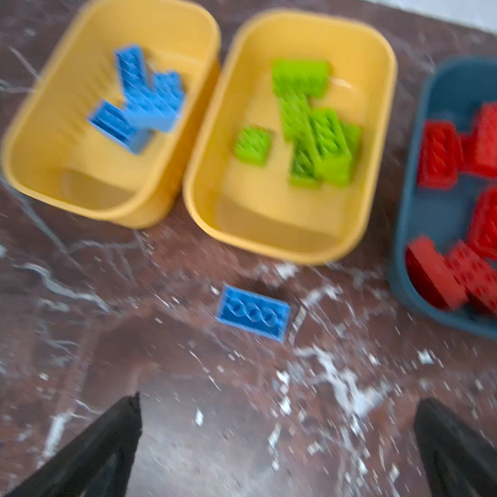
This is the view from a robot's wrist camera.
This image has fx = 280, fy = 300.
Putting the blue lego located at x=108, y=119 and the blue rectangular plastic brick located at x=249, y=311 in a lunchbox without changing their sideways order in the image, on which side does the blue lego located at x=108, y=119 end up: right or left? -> left
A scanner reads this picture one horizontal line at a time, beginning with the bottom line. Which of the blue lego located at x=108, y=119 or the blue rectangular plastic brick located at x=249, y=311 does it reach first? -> the blue rectangular plastic brick
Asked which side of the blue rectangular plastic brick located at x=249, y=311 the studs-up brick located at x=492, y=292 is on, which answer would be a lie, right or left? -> left
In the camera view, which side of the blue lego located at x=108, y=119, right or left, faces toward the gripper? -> right
